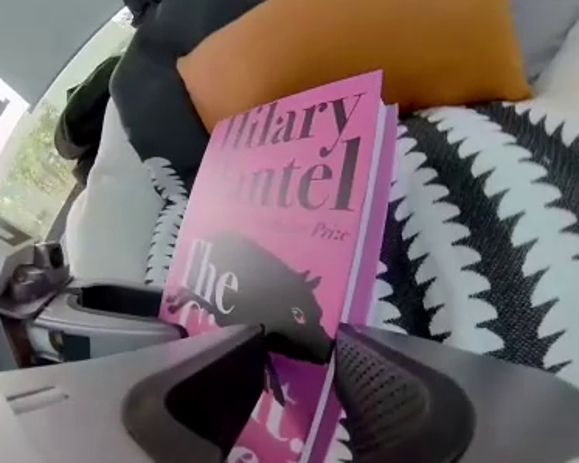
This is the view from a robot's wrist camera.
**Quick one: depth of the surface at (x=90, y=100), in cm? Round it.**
40 centimeters

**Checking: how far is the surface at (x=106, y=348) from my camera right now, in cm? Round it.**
11 centimeters

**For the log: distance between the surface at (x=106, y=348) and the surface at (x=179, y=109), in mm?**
292 millimeters

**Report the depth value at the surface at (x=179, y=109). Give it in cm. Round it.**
28 centimeters

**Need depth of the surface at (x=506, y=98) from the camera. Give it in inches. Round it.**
5 inches

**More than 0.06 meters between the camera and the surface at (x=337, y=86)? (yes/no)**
yes

